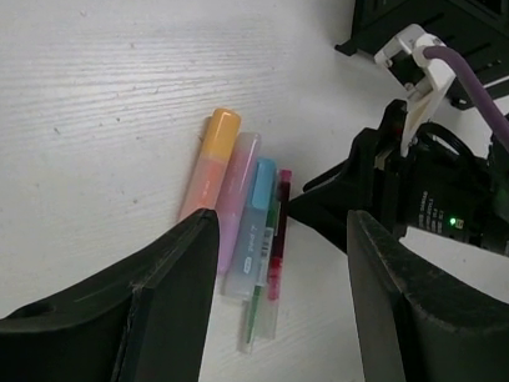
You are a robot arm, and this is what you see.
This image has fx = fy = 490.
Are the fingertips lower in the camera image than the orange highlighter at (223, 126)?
yes
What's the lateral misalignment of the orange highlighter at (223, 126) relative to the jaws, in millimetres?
left: 54 mm
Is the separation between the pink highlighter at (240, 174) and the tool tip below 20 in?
yes
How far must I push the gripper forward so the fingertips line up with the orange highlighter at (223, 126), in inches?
7.4 in
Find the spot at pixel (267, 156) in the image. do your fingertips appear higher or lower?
lower
